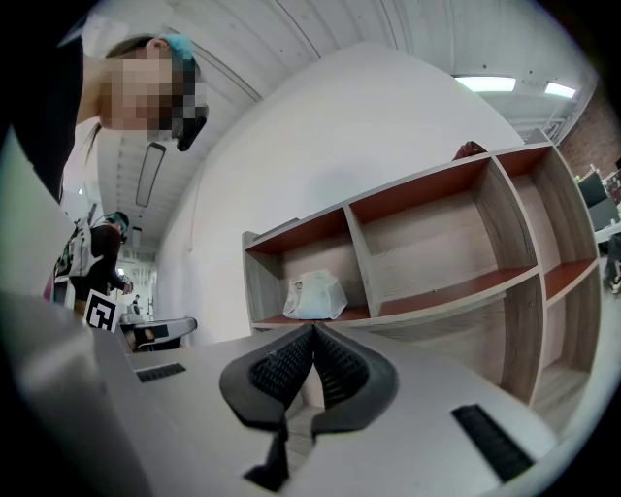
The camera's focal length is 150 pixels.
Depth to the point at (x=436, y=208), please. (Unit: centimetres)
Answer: About 28.9cm.
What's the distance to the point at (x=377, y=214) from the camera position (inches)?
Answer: Close to 12.8in.
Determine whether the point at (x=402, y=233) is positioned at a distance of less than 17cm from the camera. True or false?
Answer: false
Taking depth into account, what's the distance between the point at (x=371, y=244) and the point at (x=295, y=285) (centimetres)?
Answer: Around 21.5cm.
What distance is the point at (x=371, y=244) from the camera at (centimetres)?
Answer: Estimated at 36.0cm.
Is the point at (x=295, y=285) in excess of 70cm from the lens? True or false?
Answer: false
